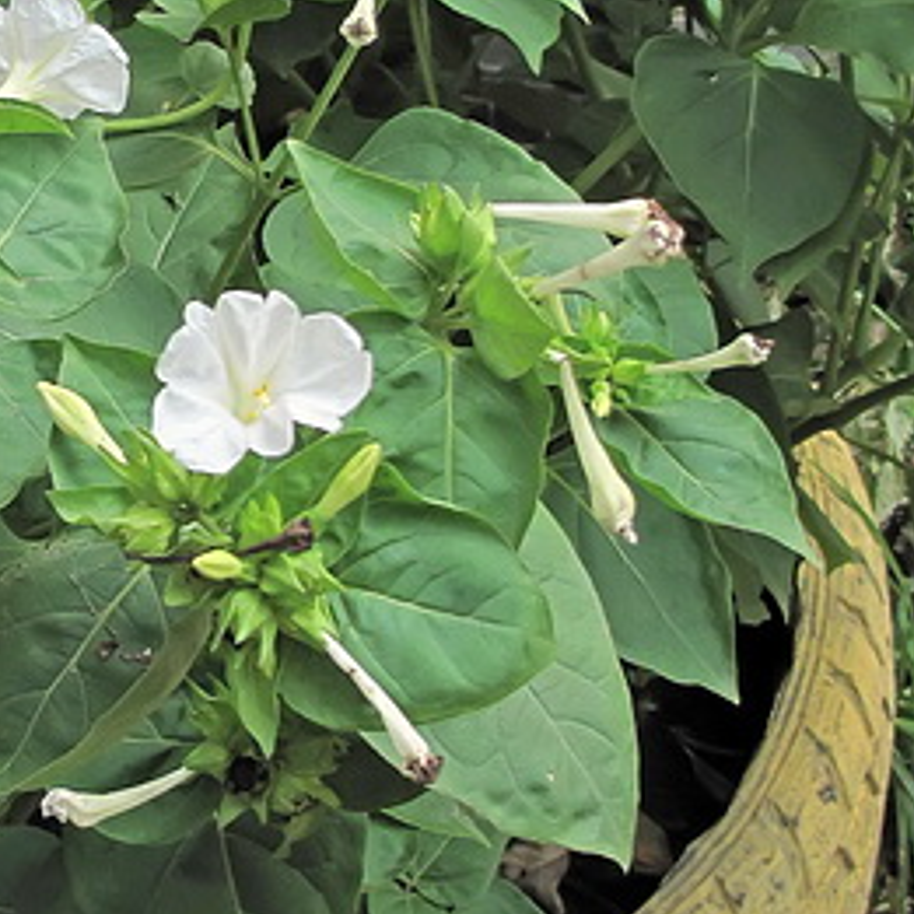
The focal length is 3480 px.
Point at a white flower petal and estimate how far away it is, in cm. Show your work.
Position in the image: (253, 379)
Opposite edges: (155, 411), (362, 344)
Span in the image = √((362 - 155)² + (411 - 344)²) = 218 px
Actual span ≈ 3.5 cm
Distance from the camera = focal length · actual span / span in the image = 3480 · 3.5 / 218 = 55.9 cm
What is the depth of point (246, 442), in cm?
55.6
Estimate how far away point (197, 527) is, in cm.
55.8
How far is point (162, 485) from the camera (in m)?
0.562
